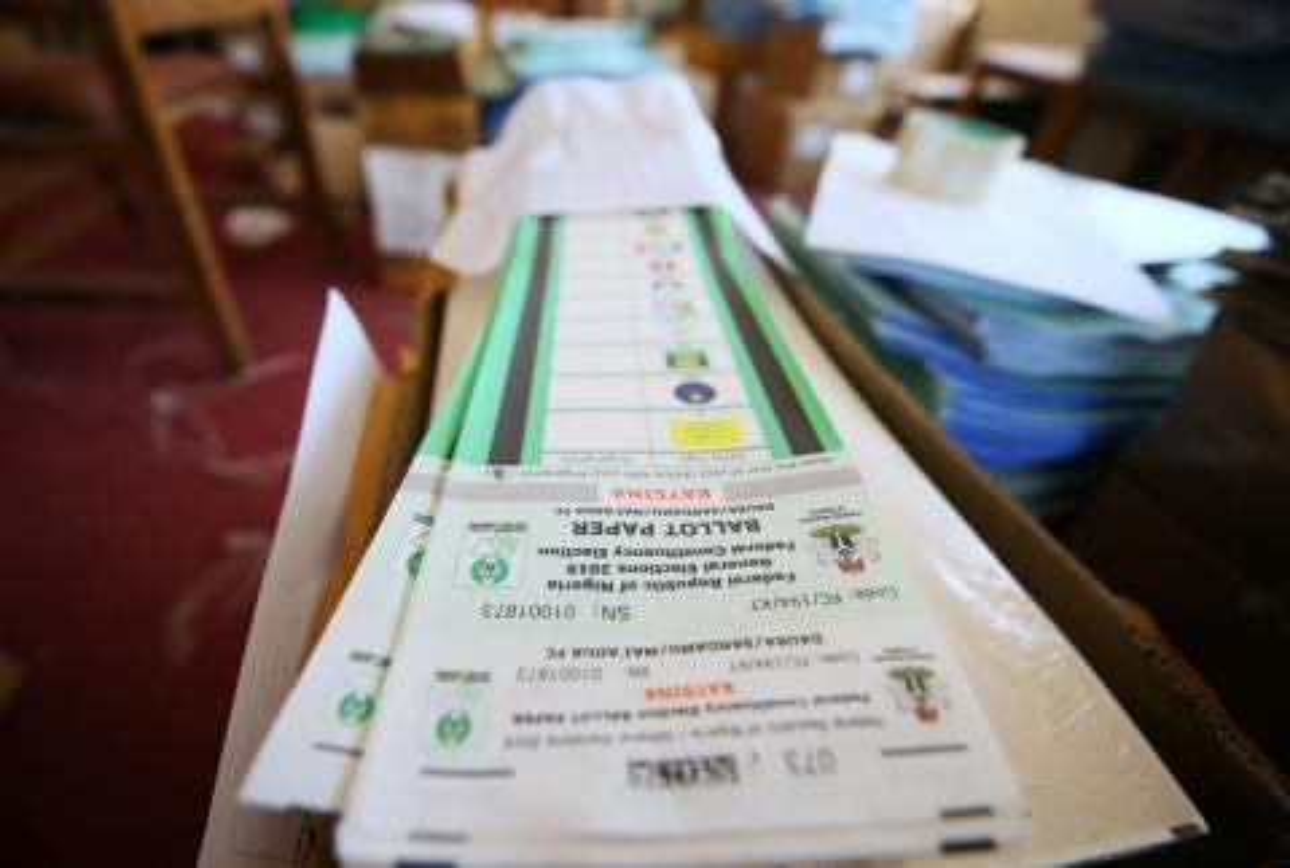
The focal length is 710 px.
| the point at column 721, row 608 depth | 22 cm |
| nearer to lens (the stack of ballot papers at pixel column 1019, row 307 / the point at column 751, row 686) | the point at column 751, row 686 |
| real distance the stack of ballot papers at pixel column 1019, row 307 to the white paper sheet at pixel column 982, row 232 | 7 cm |
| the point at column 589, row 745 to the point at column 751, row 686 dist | 5 cm |
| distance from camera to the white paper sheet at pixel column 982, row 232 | 40 cm |
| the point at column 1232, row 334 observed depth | 34 cm |
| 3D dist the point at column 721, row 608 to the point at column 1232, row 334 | 30 cm |
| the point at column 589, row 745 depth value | 19 cm |
